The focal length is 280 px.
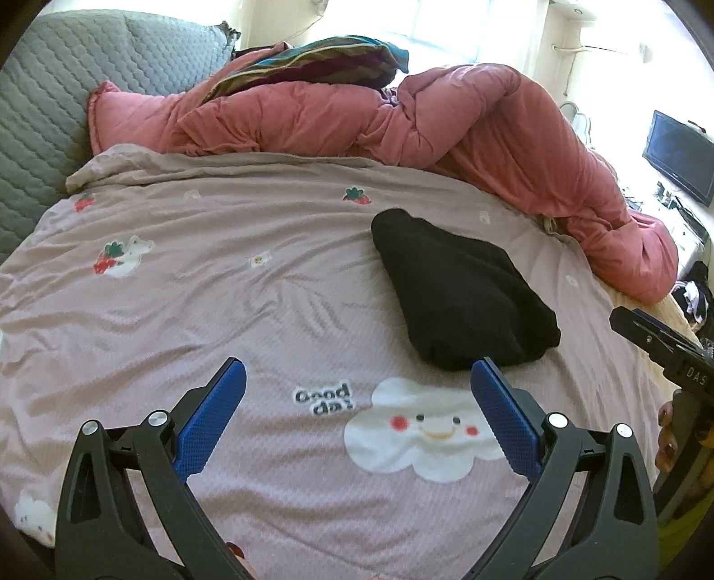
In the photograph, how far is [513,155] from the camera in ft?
1.758

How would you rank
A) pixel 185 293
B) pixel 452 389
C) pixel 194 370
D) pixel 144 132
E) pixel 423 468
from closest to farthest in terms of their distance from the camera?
pixel 423 468 → pixel 194 370 → pixel 452 389 → pixel 185 293 → pixel 144 132

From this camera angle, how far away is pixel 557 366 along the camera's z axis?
0.279 m

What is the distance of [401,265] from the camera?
313mm

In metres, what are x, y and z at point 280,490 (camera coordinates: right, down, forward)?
(-0.052, 0.139, 0.151)

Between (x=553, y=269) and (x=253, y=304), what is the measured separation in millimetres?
544

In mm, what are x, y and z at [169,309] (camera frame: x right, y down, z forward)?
(-199, 22, 248)

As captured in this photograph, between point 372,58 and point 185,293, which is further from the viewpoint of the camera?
point 372,58

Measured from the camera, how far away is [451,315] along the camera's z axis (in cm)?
24.3

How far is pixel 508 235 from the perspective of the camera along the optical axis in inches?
20.62

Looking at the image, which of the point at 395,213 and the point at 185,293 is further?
the point at 395,213

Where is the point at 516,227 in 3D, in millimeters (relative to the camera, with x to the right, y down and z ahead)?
(368, -144, 558)

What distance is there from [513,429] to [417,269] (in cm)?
23.1

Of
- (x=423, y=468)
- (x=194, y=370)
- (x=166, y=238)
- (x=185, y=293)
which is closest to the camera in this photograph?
(x=423, y=468)

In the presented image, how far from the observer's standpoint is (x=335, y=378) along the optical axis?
0.775 feet

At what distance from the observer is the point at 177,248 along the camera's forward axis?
318 mm

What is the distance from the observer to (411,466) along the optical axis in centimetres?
18.2

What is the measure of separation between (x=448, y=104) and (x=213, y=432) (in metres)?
0.652

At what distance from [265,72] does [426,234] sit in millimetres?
567

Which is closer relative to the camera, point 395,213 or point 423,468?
point 423,468

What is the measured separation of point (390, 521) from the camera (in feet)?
0.475

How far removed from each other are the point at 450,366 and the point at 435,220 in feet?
1.053

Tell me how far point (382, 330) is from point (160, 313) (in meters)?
0.241
